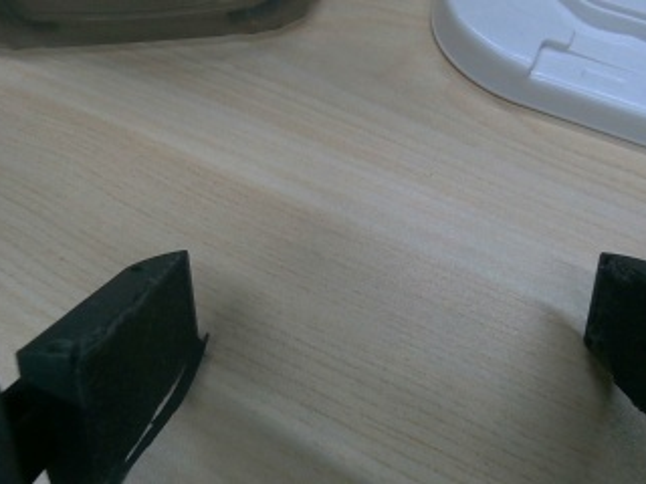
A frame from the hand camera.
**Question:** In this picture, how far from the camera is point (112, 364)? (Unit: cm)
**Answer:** 6.3 cm

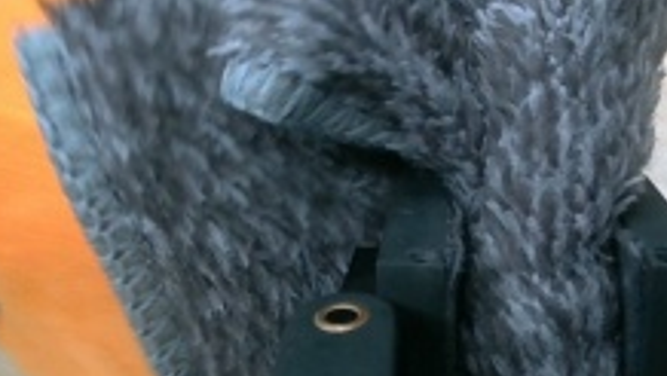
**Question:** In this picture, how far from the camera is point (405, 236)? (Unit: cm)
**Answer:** 7.8 cm

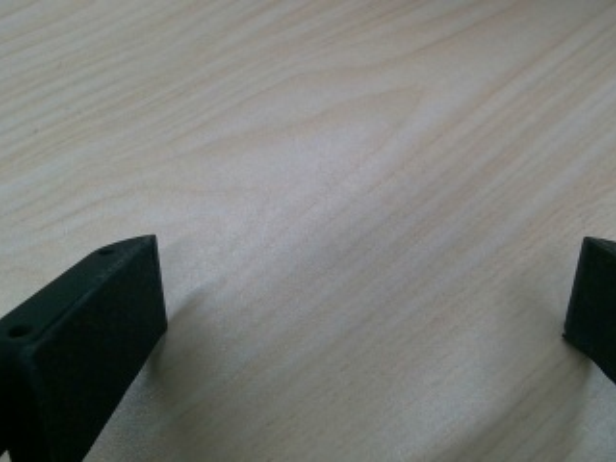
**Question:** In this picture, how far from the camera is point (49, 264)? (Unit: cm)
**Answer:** 10.9 cm

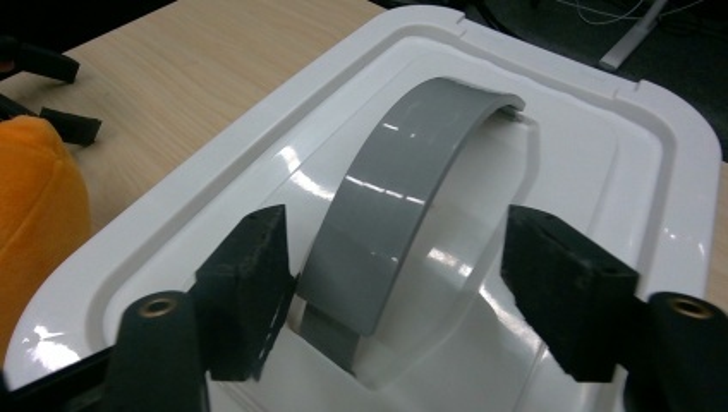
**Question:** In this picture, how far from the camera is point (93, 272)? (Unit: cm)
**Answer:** 15.5 cm

